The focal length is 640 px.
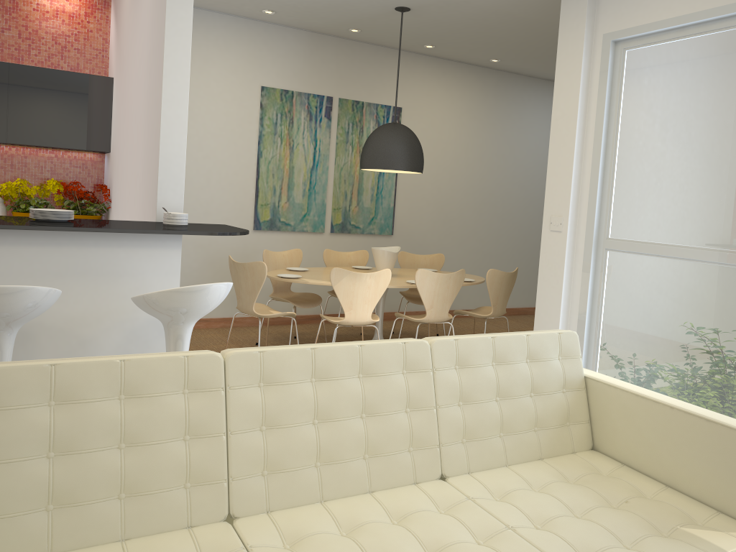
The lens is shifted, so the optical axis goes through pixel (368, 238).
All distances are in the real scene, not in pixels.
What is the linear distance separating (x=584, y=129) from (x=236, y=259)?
3.73 m

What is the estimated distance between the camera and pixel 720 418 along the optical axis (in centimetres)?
224

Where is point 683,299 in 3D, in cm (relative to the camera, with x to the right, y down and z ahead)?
(198, 38, 399)

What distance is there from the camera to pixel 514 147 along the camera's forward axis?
838 centimetres

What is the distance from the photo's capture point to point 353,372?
2205 millimetres

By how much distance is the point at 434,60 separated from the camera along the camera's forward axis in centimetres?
765

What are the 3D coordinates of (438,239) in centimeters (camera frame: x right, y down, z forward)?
(87, 2, 791)

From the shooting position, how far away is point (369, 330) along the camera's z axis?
701cm

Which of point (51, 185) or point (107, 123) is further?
point (107, 123)

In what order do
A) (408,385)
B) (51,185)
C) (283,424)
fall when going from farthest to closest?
(51,185), (408,385), (283,424)

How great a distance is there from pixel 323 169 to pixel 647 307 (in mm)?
3869

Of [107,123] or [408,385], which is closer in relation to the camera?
[408,385]

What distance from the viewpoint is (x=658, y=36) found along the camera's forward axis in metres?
4.18

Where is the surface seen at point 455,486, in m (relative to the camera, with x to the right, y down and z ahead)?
(0.31, 0.87, 2.23)

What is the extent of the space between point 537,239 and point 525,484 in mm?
6702

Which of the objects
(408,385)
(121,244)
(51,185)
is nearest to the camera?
(408,385)

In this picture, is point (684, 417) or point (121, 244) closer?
point (684, 417)

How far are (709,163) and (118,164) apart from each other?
4346 millimetres

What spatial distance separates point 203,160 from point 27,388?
489 centimetres

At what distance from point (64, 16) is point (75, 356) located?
387 centimetres

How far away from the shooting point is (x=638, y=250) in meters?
4.27

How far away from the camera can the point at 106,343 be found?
3.15 m

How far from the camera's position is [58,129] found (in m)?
5.43
